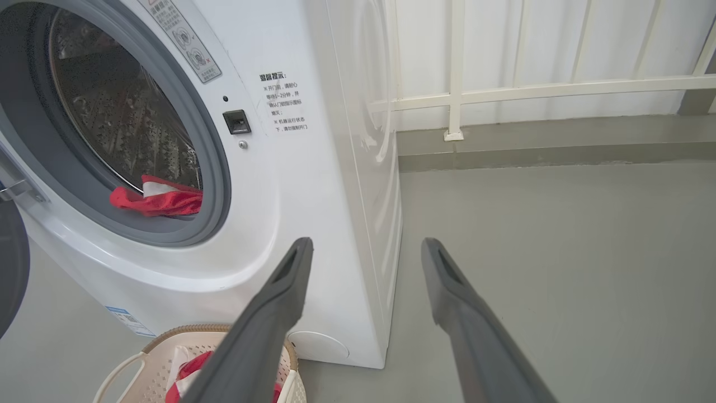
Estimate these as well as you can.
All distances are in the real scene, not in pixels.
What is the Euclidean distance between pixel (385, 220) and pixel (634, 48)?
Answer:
41.0 in
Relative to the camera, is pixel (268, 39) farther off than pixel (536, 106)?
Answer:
No
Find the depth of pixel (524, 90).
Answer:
36.3 in
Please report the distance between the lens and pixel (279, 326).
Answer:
2.9 in
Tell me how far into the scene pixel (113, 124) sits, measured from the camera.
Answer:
21.0 in
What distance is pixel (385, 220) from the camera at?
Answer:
19.0 in
